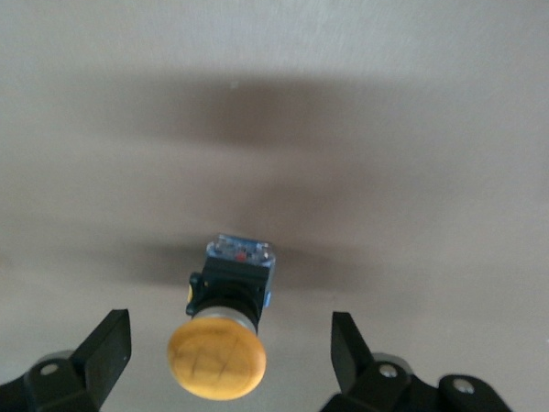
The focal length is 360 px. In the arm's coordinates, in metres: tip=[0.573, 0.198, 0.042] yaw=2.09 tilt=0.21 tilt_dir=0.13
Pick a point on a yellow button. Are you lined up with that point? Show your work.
Yellow button: at (215, 356)
Where the gripper would land: (234, 322)
Offset right in the picture ≈ -0.003 m
Offset up in the picture ≈ 0.009 m (measured in the arm's xy plane; from this camera angle, the point appears below the landing spot)
Picture right, in the arm's axes = (cos(yaw), sin(yaw)) = (cos(2.09), sin(2.09)) = (-0.496, 0.868)
Picture up, in the arm's axes = (-sin(yaw), cos(yaw)) = (-0.868, -0.496)
Move = offset right · picture right + offset up · picture up = -0.003 · (-0.496, 0.868) + 0.009 · (-0.868, -0.496) = (-0.006, -0.007) m
Target = tip + move = (0.573, 0.198) + (-0.006, -0.007) = (0.567, 0.191) m
Distance to move = √((-0.006)² + (-0.007)²) = 0.009 m
Lined up (within 0.02 m)? 0.009 < 0.02, so yes
